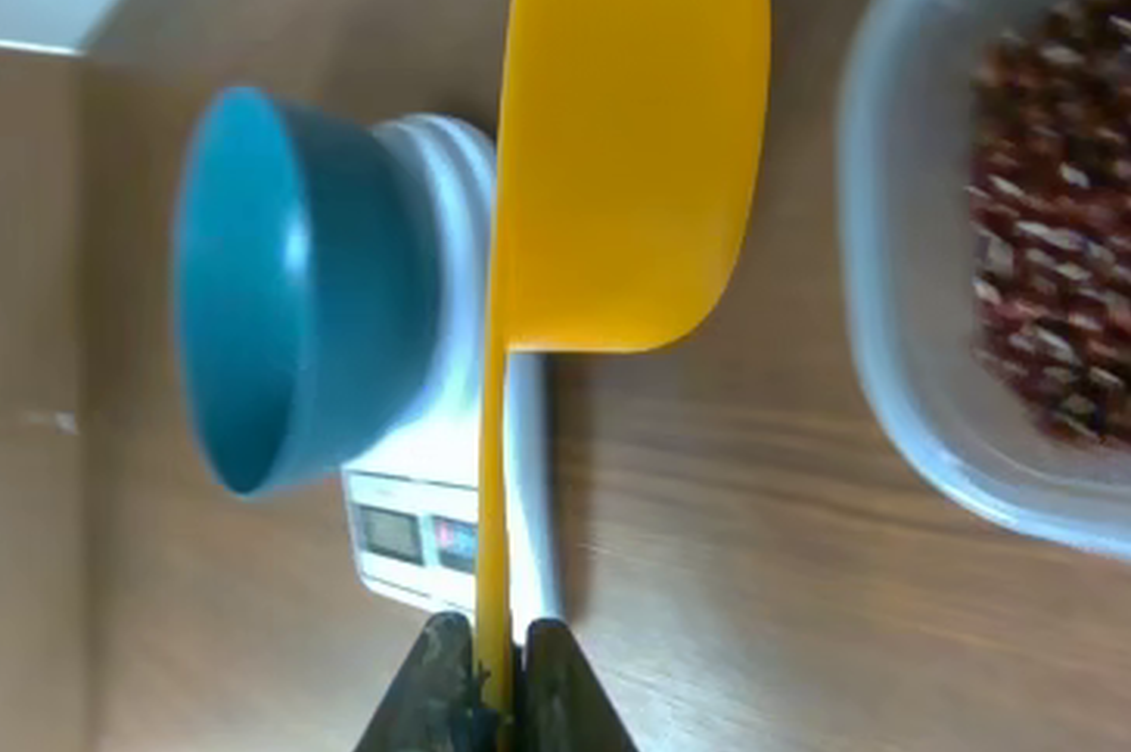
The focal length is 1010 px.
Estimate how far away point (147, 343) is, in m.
0.904
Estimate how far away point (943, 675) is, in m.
0.266
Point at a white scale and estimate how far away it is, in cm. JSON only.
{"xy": [414, 473], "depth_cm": 45.6}
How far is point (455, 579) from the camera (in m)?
0.439
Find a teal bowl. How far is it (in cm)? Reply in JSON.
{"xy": [312, 175], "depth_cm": 35.9}
